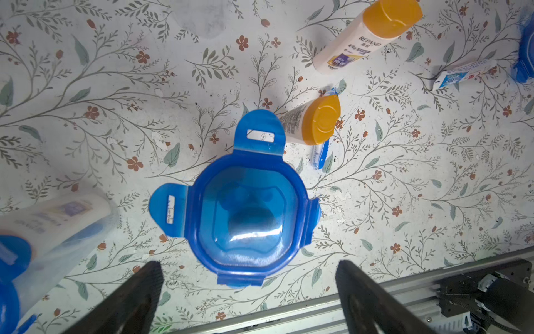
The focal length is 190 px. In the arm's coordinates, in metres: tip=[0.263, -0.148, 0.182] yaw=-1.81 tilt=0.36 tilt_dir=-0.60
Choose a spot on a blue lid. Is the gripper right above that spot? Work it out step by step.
Blue lid: at (245, 214)
Going straight down, the gripper lands at: (249, 243)
Gap right in the picture ~ -0.002 m
Gap up in the picture ~ 0.018 m
Picture right, in the arm's axes = (cos(yaw), sin(yaw)) = (cos(-1.81), sin(-1.81)) = (-0.237, -0.972)
Picture up, in the arm's axes = (-sin(yaw), cos(yaw)) = (0.972, -0.237)
Move = gap right * picture right + gap up * picture up = -0.002 * (-0.237, -0.972) + 0.018 * (0.972, -0.237) = (0.018, -0.002) m
Goal = tip + move = (0.263, -0.148) + (0.018, -0.002) = (0.281, -0.150) m
Length of the move = sqrt(0.018**2 + (-0.002)**2) = 0.018 m
Lined up (within 0.02 m)? 0.018 < 0.02, so yes
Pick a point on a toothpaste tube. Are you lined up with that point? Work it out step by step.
Toothpaste tube: at (462, 75)
Going straight down, the gripper lands at: (249, 243)
Gap right in the picture ~ 0.347 m
Gap up in the picture ~ 0.152 m
Picture right, in the arm's axes = (cos(yaw), sin(yaw)) = (cos(-1.81), sin(-1.81)) = (-0.237, -0.972)
Picture up, in the arm's axes = (-sin(yaw), cos(yaw)) = (0.972, -0.237)
Move = gap right * picture right + gap up * picture up = 0.347 * (-0.237, -0.972) + 0.152 * (0.972, -0.237) = (0.066, -0.373) m
Goal = tip + move = (0.263, -0.148) + (0.066, -0.373) = (0.329, -0.521) m
Length of the move = sqrt(0.066**2 + (-0.373)**2) = 0.379 m
Lined up (within 0.02 m)? 0.379 >= 0.02, so no
